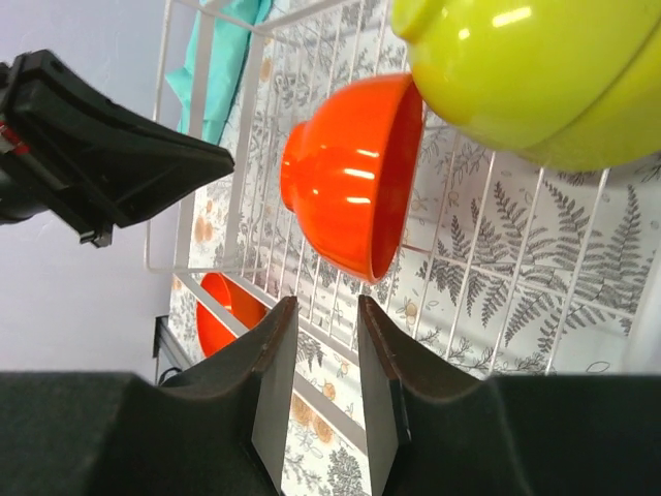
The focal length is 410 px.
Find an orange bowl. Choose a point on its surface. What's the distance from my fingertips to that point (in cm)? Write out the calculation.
Where the fingertips would meet: pixel (327, 304), depth ≈ 14.9 cm
Orange bowl: pixel (347, 167), depth ≈ 17.3 cm
Forward = object depth - fingertip depth = 17.3 - 14.9 = 2.4 cm
Right of the fingertips ≈ 0.8 cm
Down from the fingertips ≈ -5.5 cm
Distance = sqrt(forward^2 + right^2 + down^2) = sqrt(2.4^2 + 0.8^2 + (-5.5)^2) = 6.1 cm
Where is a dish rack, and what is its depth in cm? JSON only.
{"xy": [524, 268], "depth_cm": 24.3}
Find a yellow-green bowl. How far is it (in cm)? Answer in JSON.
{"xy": [552, 82], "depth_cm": 12.8}
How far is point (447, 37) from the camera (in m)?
0.141
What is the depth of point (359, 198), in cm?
17.1
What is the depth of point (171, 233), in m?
0.812
